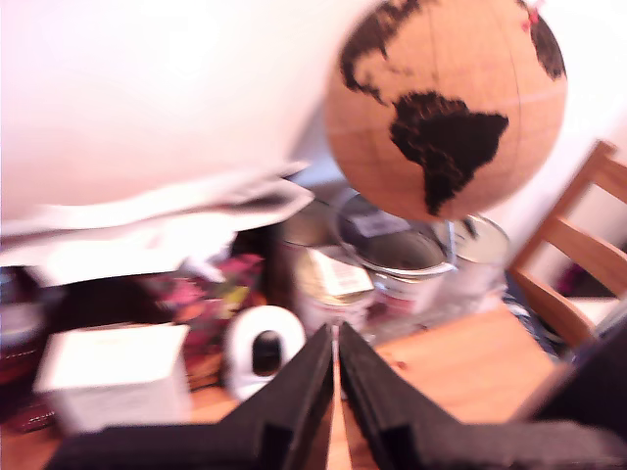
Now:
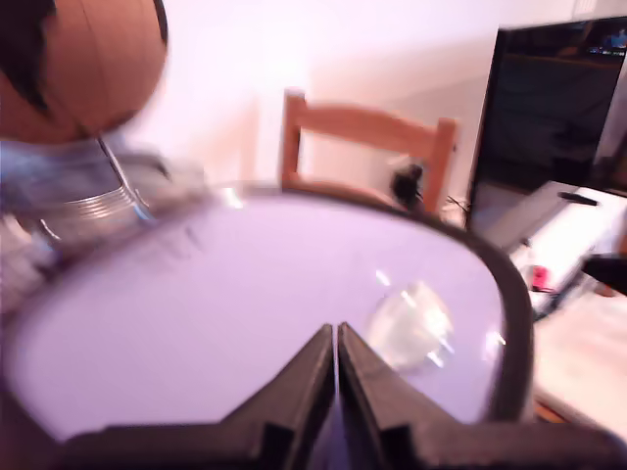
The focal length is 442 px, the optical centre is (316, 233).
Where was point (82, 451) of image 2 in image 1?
on the gripper
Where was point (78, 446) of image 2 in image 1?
on the gripper
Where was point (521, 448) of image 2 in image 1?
on the gripper
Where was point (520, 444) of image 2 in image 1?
on the gripper
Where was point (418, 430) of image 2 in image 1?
on the gripper
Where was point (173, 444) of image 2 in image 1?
on the gripper
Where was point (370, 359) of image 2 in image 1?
on the gripper
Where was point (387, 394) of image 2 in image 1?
on the gripper
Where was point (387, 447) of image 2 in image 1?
on the gripper
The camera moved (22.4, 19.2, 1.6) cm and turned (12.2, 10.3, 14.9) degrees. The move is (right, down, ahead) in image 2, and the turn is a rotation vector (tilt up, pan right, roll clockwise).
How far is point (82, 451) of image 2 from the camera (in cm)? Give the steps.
In image 1: it moves with the camera, so can't triangulate
Depth by eye ≈ 5.5 cm
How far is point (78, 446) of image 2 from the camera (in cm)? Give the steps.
In image 1: it moves with the camera, so can't triangulate
Depth by eye ≈ 5.6 cm
